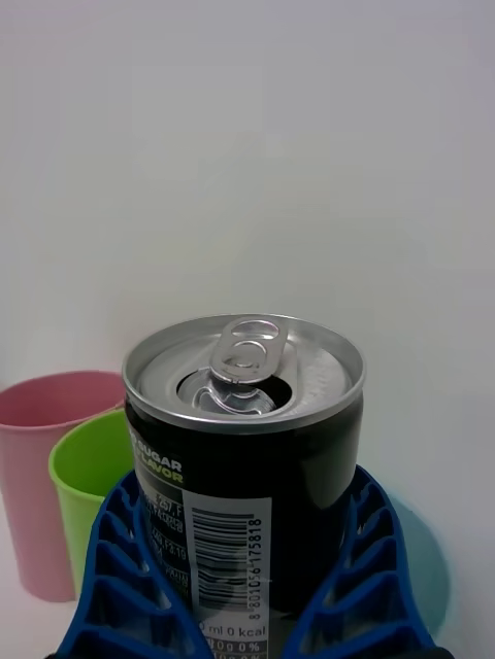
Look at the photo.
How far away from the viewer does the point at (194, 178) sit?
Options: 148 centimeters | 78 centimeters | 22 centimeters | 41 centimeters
41 centimeters
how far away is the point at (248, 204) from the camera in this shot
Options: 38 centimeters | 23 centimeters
38 centimeters
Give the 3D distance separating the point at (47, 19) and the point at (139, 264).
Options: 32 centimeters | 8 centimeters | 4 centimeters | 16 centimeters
32 centimeters
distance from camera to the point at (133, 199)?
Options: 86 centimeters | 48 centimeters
48 centimeters
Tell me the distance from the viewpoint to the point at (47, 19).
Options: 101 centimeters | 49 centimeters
49 centimeters
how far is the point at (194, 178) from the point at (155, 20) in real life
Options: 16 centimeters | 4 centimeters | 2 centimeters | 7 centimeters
16 centimeters
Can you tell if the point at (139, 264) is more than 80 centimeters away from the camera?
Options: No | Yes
No
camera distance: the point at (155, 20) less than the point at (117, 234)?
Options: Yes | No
Yes
